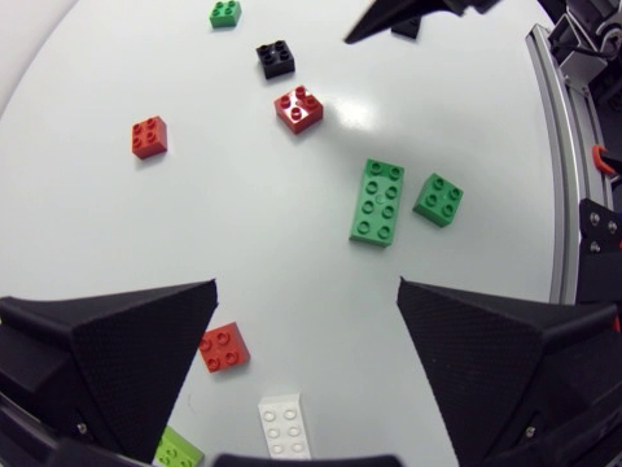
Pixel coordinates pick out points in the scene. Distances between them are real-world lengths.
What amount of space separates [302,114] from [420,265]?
0.521 feet

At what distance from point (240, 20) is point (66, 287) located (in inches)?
14.44

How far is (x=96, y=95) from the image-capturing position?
268 millimetres

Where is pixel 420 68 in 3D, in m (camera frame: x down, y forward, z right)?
(-0.174, 0.263, 0.119)

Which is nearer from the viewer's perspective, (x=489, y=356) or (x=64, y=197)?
(x=489, y=356)

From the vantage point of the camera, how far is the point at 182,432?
0.205 meters

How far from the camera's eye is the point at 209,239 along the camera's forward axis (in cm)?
23.5

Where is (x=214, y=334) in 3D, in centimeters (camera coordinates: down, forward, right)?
(7.6, 20.3, -7.1)

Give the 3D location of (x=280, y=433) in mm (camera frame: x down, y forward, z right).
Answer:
(155, 188, -22)

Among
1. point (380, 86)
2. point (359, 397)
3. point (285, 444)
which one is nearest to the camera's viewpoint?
point (285, 444)

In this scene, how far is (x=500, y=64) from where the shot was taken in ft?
0.875

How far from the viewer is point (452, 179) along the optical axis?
24.1 centimetres

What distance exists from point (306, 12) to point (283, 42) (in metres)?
0.087

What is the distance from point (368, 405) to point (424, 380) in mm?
50

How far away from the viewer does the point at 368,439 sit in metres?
0.203

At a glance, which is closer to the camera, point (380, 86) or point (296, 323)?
point (296, 323)

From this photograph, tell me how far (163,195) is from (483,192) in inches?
11.61

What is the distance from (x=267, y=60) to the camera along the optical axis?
24.1 centimetres

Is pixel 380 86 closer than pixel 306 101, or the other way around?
pixel 306 101

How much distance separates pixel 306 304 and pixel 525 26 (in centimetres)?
51.7

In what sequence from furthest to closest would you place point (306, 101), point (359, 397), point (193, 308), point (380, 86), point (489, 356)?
point (380, 86) > point (306, 101) > point (359, 397) > point (193, 308) > point (489, 356)

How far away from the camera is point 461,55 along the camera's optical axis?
0.879ft

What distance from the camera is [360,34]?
0.157m
